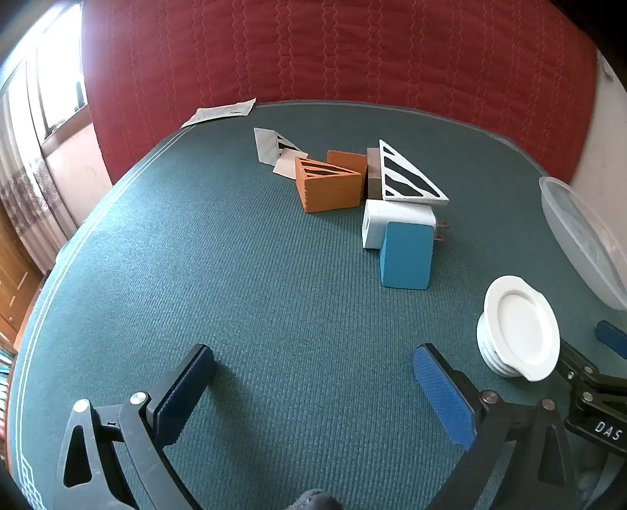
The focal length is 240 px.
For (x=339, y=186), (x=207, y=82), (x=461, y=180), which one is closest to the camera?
(x=339, y=186)

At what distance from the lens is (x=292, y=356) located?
111 mm

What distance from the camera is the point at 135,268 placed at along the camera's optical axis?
0.476 feet

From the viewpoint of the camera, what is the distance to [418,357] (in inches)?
4.02

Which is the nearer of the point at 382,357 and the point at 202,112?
the point at 382,357

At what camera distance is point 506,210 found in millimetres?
190

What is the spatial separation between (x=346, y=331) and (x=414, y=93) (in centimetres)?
57.6

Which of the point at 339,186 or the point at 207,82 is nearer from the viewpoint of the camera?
the point at 339,186

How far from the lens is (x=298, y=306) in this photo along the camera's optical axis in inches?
5.04

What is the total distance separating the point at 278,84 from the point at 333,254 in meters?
0.495

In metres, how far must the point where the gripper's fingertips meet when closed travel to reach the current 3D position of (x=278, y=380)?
0.035

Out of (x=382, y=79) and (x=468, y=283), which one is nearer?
(x=468, y=283)

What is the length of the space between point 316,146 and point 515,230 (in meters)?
0.233

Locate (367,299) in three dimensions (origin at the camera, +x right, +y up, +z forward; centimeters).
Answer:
(2.8, -1.4, 13.0)

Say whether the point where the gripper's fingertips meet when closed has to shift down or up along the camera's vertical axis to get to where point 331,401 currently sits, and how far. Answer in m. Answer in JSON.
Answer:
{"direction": "down", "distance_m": 0.022}

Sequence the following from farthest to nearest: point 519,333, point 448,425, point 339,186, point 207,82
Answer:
point 207,82 → point 339,186 → point 519,333 → point 448,425

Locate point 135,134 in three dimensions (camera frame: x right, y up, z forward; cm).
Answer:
(-51.4, 39.7, 45.4)

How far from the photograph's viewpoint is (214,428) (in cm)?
8.8

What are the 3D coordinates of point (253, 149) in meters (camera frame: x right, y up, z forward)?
(-0.075, 0.150, 0.255)

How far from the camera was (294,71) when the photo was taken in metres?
0.391

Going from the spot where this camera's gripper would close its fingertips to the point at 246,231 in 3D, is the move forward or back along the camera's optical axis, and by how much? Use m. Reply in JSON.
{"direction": "forward", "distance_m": 0.034}

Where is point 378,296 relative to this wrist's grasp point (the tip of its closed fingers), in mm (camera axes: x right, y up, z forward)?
(35, 23, 1)

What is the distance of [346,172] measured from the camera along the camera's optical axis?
0.516ft

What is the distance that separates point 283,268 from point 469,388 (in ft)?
0.381

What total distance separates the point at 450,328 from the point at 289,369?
88 mm

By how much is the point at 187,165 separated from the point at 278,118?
0.179 metres

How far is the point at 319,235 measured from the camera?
0.161 m
